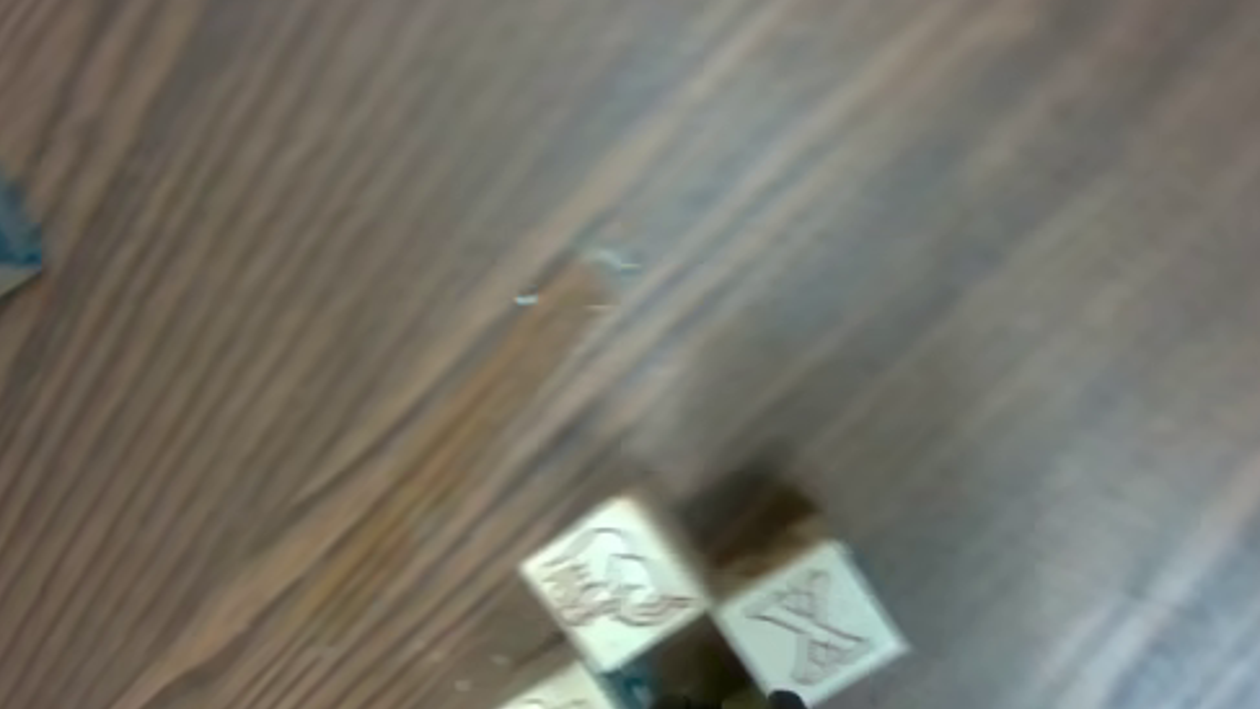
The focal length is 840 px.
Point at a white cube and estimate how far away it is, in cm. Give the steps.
Location: (614, 578)
Edges: (562, 625), (681, 538)
Apparent size = √((681 − 562)² + (625 − 538)²) = 147 px
Physical size ≈ 3.2 cm
Distance = focal length × physical size / apparent size = 840 × 3.2 / 147 = 18.3 cm
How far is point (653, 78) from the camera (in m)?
0.20
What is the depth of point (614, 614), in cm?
18.2
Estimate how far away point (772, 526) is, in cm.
20.7
